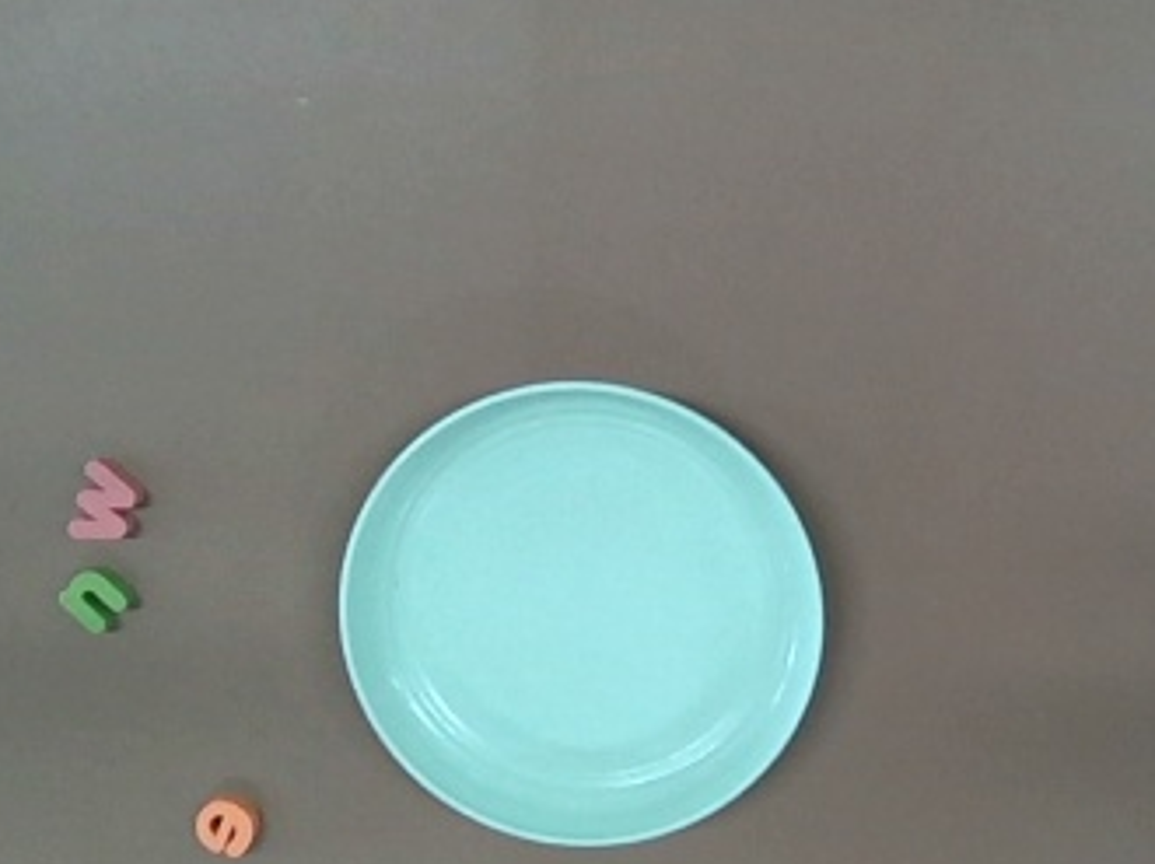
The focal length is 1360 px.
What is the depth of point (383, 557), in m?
0.56
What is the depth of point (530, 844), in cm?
60.2
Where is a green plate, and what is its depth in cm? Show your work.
Location: (582, 610)
Edges: (341, 613), (824, 613)
Apparent span = 824 − 341 = 483 px
Physical span ≈ 19.9 cm
Depth = focal length × physical span / apparent span = 1360 × 19.9 / 483 = 56.0 cm
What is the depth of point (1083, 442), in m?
0.56
